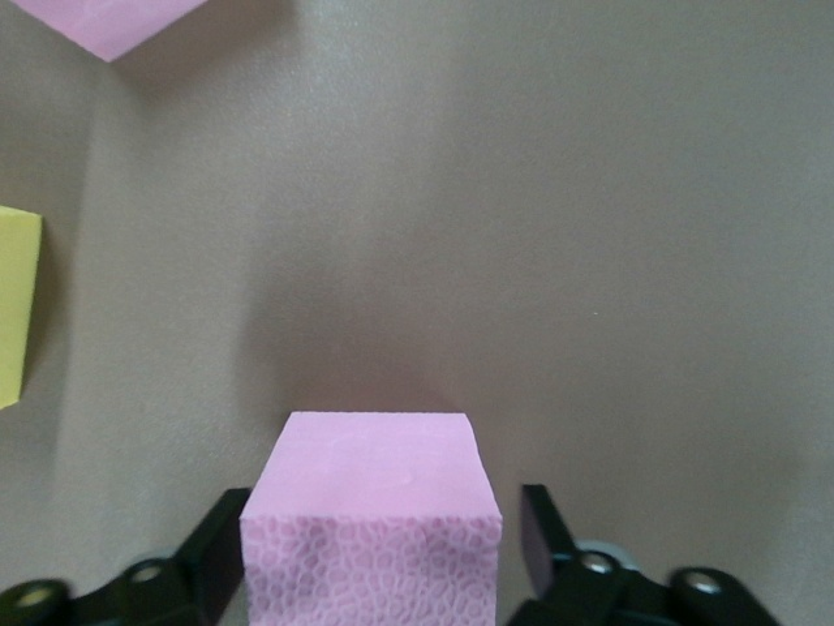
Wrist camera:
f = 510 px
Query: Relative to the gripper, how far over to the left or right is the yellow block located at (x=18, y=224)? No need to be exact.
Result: left by 11 centimetres
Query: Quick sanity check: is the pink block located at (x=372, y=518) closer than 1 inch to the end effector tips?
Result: nope
